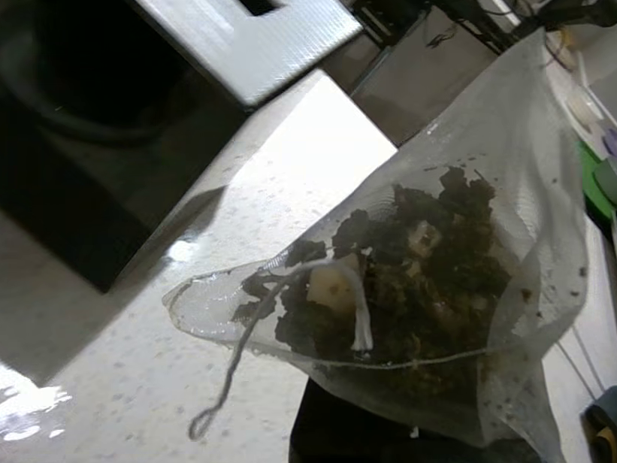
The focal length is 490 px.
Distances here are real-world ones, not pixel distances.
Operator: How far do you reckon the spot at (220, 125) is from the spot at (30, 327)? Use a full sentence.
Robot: In the real scene, the spot at (220, 125) and the spot at (30, 327) are separated by 13.4 cm, point to point.
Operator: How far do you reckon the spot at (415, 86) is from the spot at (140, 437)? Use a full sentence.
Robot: In the real scene, the spot at (415, 86) and the spot at (140, 437) are separated by 152.6 cm, point to point.
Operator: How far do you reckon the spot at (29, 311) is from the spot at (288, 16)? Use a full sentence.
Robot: In the real scene, the spot at (29, 311) and the spot at (288, 16) are separated by 17.3 cm, point to point.
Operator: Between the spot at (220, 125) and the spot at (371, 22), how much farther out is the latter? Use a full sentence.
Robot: From the viewpoint, the spot at (371, 22) is farther than the spot at (220, 125) by approximately 105.4 cm.
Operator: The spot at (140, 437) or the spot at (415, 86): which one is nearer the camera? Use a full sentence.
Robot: The nearer to the camera, of the spot at (140, 437) and the spot at (415, 86), is the spot at (140, 437).
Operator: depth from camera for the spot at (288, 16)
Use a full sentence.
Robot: Measured from the camera, the spot at (288, 16) is 20.2 cm away.
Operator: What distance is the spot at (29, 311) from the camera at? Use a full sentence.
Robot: Along the camera's viewing axis, the spot at (29, 311) is 23.0 cm out.
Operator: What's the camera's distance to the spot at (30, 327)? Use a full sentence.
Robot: Measured from the camera, the spot at (30, 327) is 22.7 cm away.
